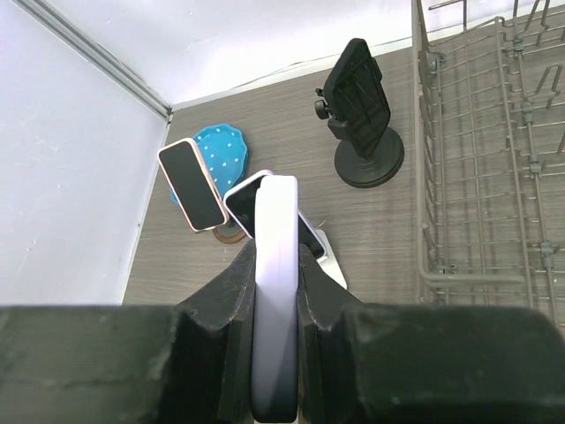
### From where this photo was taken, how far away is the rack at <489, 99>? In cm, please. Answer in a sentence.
Seen from the camera, the rack at <489, 99> lies at a depth of 49.9 centimetres.

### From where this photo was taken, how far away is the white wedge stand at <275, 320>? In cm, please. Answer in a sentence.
Seen from the camera, the white wedge stand at <275, 320> lies at a depth of 9.2 centimetres.

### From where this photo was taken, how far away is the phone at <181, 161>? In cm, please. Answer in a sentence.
Seen from the camera, the phone at <181, 161> lies at a depth of 54.5 centimetres.

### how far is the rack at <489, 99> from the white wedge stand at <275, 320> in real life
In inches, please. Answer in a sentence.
From the white wedge stand at <275, 320> to the rack at <489, 99> it is 21.3 inches.

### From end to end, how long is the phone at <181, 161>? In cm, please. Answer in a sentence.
The real-world length of the phone at <181, 161> comes to approximately 14.9 centimetres.

